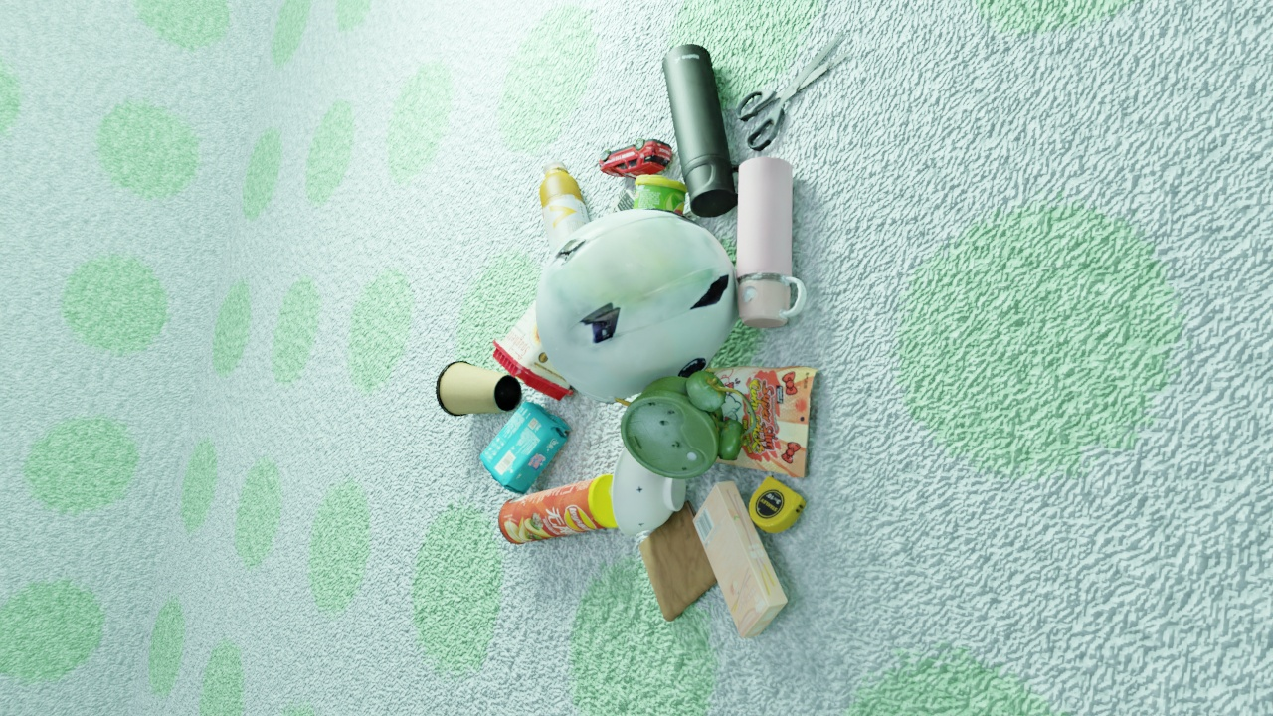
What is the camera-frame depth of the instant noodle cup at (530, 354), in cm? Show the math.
Edges: (529, 305), (569, 394)
Actual size across the view ~ 14.4 cm
Apparent size = sqrt((569 - 529)**2 + (394 - 305)**2) = 98 px
Focal length ~ 910 px
Depth = focal length * actual size / apparent size = 910 * 14.4 / 98 = 133.7 cm
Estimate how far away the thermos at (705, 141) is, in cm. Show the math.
Edges: (683, 44), (716, 216)
Actual size across the view ~ 23.0 cm
Apparent size = sqrt((716 - 683)**2 + (216 - 44)**2) = 175 px
Depth = focal length * actual size / apparent size = 910 * 23.0 / 175 = 119.6 cm
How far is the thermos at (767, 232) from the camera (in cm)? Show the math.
Edges: (764, 157), (773, 327)
Actual size across the view ~ 20.3 cm
Apparent size = sqrt((773 - 764)**2 + (327 - 157)**2) = 170 px
Depth = focal length * actual size / apparent size = 910 * 20.3 / 170 = 108.7 cm
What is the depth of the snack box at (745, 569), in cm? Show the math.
Edges: (712, 489), (768, 625)
Actual size across the view ~ 16.8 cm
Apparent size = sqrt((768 - 712)**2 + (625 - 489)**2) = 147 px
Depth = focal length * actual size / apparent size = 910 * 16.8 / 147 = 104.0 cm
